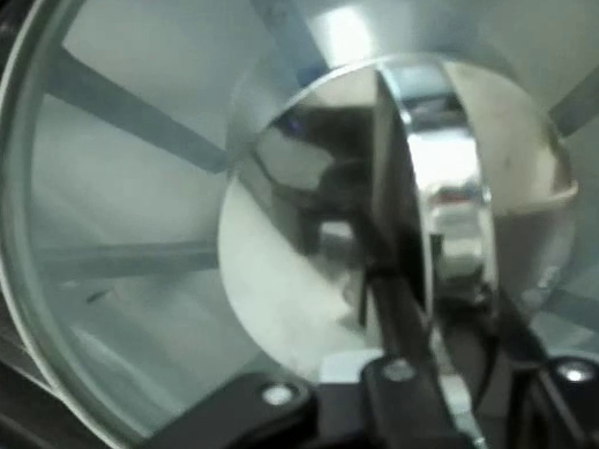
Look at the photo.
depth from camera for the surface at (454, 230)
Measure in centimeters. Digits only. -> 15.9
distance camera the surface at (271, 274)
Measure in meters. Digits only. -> 0.194
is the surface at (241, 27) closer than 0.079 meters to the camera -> nope
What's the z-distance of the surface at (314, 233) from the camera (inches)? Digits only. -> 7.4
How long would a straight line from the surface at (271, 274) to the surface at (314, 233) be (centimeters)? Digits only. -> 1.5
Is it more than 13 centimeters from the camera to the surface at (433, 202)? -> yep
